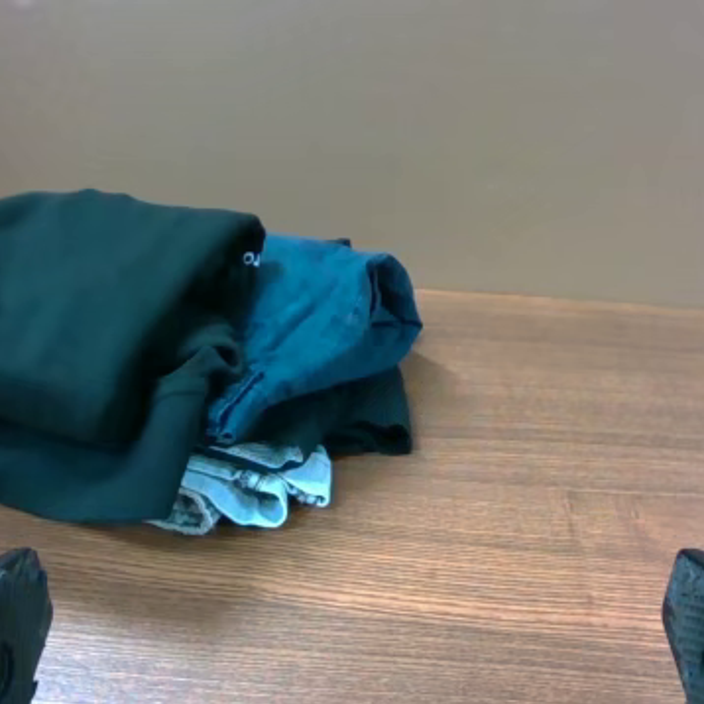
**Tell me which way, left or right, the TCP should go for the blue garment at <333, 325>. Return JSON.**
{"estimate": "left"}

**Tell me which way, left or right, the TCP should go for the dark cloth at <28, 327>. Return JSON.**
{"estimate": "left"}

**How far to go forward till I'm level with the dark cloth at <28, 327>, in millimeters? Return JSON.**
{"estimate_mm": 193}

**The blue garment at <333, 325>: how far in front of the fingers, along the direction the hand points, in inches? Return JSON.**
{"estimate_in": 10.4}

